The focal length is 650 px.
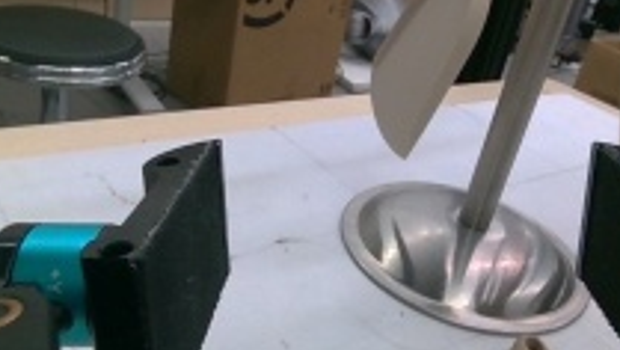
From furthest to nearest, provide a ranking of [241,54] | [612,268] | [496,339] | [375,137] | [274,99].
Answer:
[274,99]
[241,54]
[375,137]
[496,339]
[612,268]

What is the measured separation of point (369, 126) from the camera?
52.1cm

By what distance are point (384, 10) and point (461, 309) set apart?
244.0cm

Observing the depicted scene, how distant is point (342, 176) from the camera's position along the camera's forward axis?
438 mm

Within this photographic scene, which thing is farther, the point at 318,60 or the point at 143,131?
the point at 318,60

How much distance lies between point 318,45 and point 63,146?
1712 mm

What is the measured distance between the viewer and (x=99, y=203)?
35.9cm

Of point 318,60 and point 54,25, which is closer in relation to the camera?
point 54,25

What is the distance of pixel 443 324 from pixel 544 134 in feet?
1.067

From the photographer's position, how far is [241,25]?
5.925 feet

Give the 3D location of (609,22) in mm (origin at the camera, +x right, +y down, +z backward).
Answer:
(1837, -936, -3821)

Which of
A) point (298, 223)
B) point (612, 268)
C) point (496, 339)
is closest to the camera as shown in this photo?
point (612, 268)

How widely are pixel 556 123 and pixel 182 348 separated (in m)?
0.598

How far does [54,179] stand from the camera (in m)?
0.373

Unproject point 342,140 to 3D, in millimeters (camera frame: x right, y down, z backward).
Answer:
(25, -26, -490)

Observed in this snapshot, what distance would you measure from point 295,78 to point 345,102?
1514 mm

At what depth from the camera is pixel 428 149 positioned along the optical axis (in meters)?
0.504

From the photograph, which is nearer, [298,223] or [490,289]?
[490,289]

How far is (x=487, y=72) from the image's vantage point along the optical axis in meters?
1.483

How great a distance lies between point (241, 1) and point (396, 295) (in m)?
1.547

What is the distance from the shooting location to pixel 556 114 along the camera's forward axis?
2.105 ft

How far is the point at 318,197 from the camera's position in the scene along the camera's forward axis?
40.8cm

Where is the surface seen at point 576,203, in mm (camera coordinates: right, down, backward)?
(198, 21, -468)
